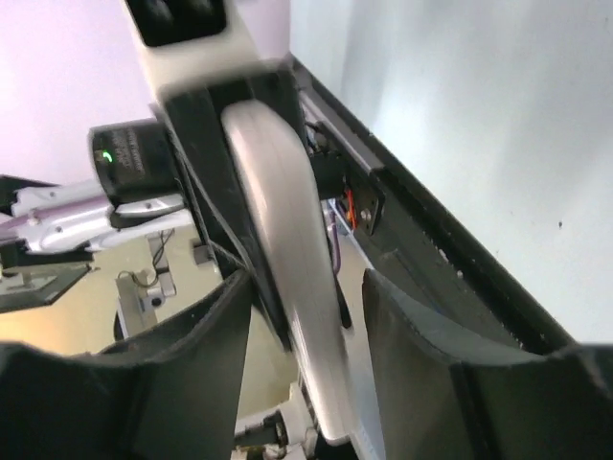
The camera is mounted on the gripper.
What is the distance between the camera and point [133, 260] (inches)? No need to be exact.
36
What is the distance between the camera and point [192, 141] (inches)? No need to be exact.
7
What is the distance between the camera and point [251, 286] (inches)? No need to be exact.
5
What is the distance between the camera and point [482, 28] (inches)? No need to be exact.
10
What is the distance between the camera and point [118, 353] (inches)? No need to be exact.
3
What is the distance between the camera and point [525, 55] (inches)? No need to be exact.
9
